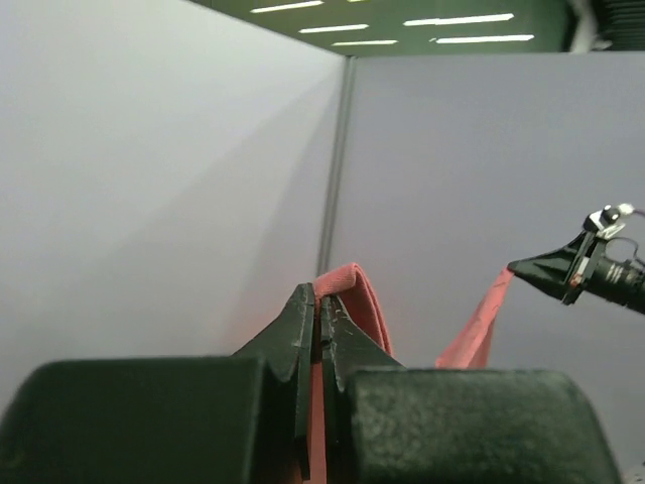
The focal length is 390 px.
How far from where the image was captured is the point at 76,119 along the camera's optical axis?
67.2 centimetres

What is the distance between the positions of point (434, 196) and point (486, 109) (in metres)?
0.225

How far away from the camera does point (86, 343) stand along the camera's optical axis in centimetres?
80.3

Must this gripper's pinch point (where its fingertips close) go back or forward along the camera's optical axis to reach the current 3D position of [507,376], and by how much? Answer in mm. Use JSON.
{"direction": "back", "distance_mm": 115}

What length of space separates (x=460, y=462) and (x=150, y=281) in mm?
925

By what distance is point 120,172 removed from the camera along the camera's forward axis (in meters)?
0.751

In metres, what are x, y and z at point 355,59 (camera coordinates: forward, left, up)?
(1.054, -0.084, 0.501)

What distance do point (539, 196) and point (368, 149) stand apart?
0.440 meters

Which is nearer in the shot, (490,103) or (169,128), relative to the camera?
(169,128)

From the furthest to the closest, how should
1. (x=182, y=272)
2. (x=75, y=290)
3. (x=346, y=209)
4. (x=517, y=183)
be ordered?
(x=346, y=209), (x=182, y=272), (x=517, y=183), (x=75, y=290)

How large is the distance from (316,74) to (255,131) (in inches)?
9.38

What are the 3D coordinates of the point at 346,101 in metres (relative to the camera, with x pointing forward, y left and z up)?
(1.081, -0.061, 0.398)

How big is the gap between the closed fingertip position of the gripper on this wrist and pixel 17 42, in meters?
0.714

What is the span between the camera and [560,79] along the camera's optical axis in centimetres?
78.3

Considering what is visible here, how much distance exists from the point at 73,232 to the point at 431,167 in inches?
30.94

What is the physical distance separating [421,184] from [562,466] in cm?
99.7

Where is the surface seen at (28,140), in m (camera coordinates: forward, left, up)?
(0.634, 0.482, 0.171)

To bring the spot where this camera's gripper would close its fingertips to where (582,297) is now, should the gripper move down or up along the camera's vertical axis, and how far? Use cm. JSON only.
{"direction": "down", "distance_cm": 8.5}

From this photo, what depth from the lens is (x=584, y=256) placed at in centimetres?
54.6

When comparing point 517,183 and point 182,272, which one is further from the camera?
point 182,272

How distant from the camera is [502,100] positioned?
2.779 ft

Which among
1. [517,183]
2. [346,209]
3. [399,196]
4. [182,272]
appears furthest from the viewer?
[346,209]

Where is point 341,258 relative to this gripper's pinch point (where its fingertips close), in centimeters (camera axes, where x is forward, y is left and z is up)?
(102.4, -5.3, -1.9)

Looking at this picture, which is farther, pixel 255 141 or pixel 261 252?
pixel 261 252

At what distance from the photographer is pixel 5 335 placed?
693 mm

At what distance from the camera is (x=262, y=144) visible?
0.965 meters

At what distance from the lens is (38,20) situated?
23.51 inches
